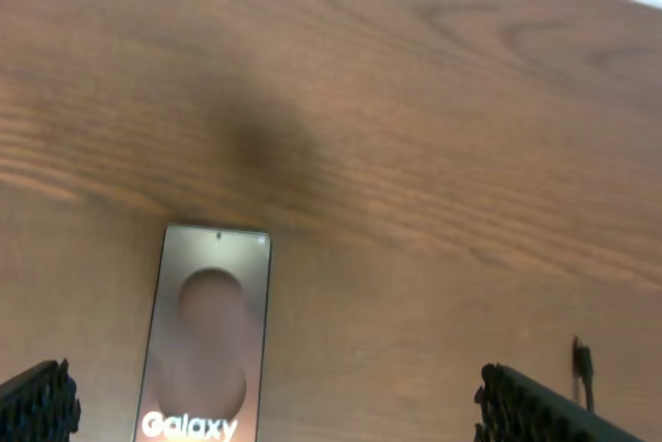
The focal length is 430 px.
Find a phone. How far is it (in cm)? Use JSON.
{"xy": [194, 437], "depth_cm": 26.7}
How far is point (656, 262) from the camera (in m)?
0.393
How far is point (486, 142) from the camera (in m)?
0.392
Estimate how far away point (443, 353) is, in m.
0.325
